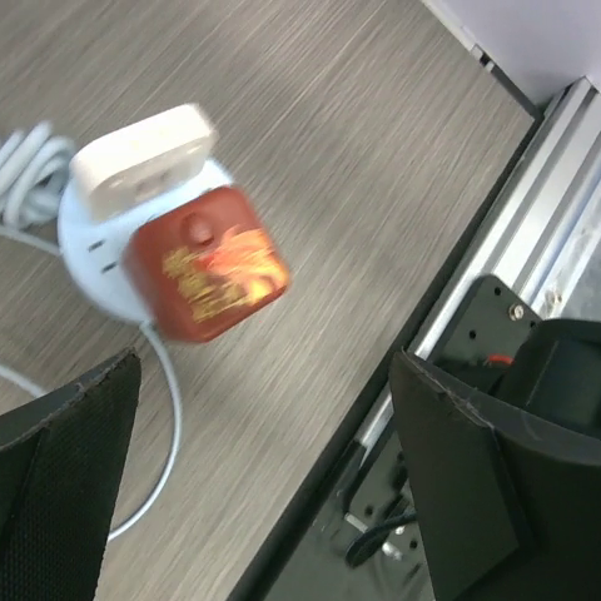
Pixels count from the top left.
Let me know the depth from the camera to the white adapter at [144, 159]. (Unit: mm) About 205 mm.
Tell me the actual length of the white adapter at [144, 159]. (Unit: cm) About 6.5 cm.
